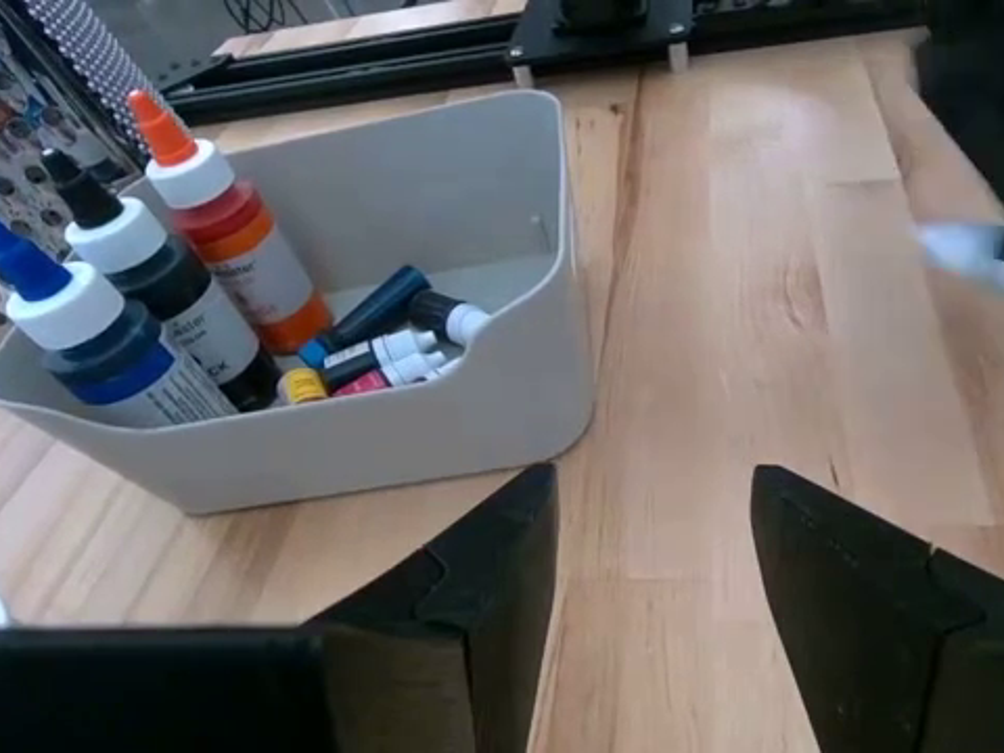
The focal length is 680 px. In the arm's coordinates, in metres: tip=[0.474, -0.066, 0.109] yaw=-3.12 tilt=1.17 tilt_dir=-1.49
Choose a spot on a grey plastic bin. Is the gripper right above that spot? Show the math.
Grey plastic bin: at (341, 419)
Where the gripper would land: (698, 741)
Offset right in the image: about -0.104 m
Offset up in the image: about 0.087 m
Image right, in the arm's axes = (cos(yaw), sin(yaw)) = (cos(-3.12), sin(-3.12)) = (-1.000, -0.022)
Image up, in the arm's axes = (-sin(yaw), cos(yaw)) = (0.022, -1.000)
Move = offset right * image right + offset up * image up = -0.104 * (-1.000, -0.022) + 0.087 * (0.022, -1.000) = (0.106, -0.085) m
Goal = tip + move = (0.474, -0.066) + (0.106, -0.085) = (0.580, -0.151) m
Length of the move = sqrt(0.106^2 + (-0.085)^2) = 0.136 m
Lined up (within 0.02 m)? 0.136 >= 0.02, so no
